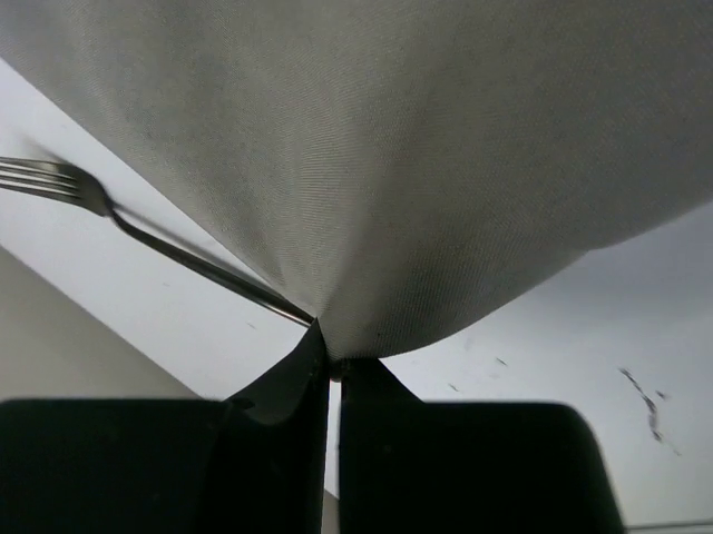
the depth at the fork at <67, 185> in inches? Digits only.
9.0
Estimate the true distance between the cloth at <390, 167> and pixel <420, 326>. (Unit: inches) Digits only.
1.9
How far does the fork at <67, 185> sit from pixel <353, 201> in inches? Digits only.
7.1
Is pixel <575, 136> farther from the camera than pixel <195, 52>? True or false?
False.
I'm wondering how far pixel <195, 52> is from pixel <185, 117>. (Unit: inches) Digits only.
0.9
Tell me the distance from the viewpoint to pixel <353, 201>. (Unit: inches) Digits only.
5.2
what is distance between pixel <504, 206> and pixel <575, 136>
(Unit: inches) Digits only.
1.0
